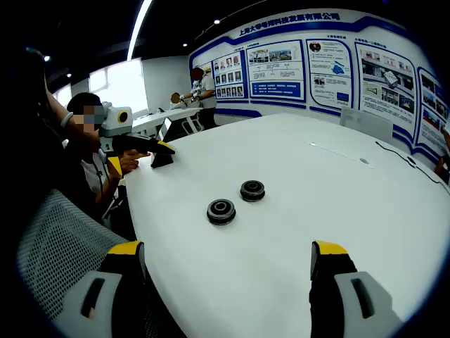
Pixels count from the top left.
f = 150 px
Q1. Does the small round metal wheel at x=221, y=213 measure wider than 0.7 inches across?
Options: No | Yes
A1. Yes

